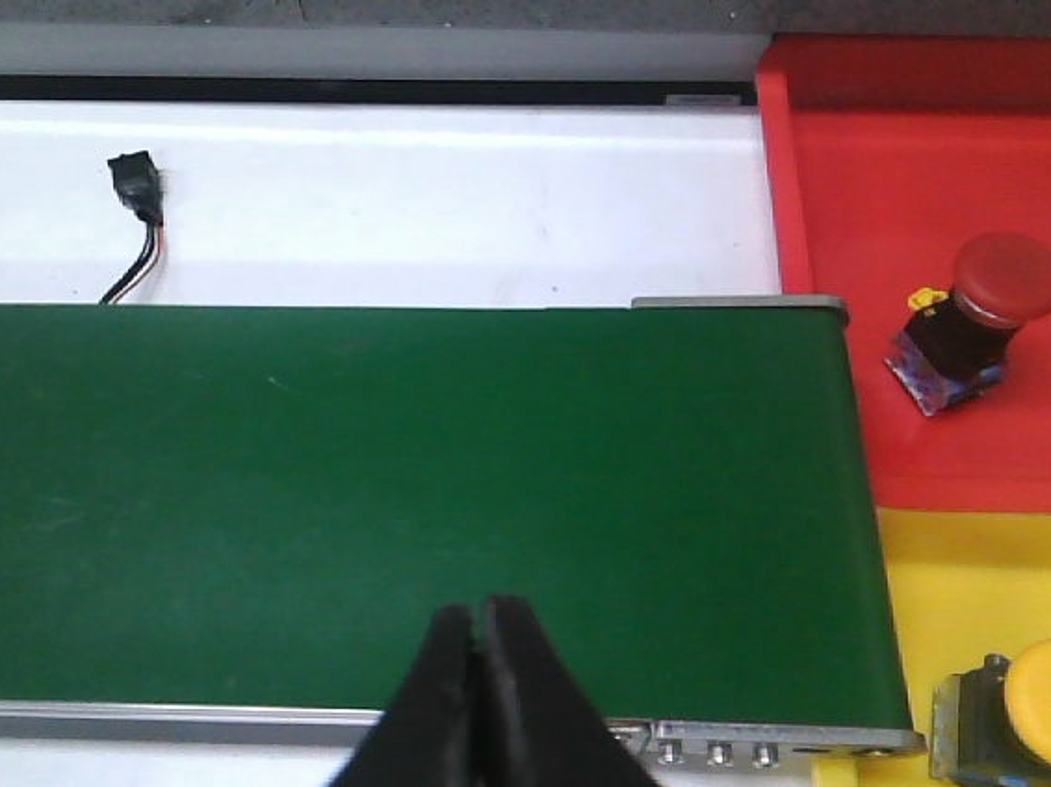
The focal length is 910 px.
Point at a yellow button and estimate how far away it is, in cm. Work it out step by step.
Position in the image: (1040, 682)
Edges: (1039, 643), (1039, 756)
Size in the image = 756 - 643 = 113 px
Physical size ≈ 3.2 cm
Distance = focal length × physical size / size in the image = 910 × 3.2 / 113 = 25.8 cm
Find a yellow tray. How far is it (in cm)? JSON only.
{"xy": [983, 583], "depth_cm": 35.5}
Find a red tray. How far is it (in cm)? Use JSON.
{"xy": [908, 147], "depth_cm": 45.7}
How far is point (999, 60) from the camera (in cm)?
43.3
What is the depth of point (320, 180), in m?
0.468
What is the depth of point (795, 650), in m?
0.281
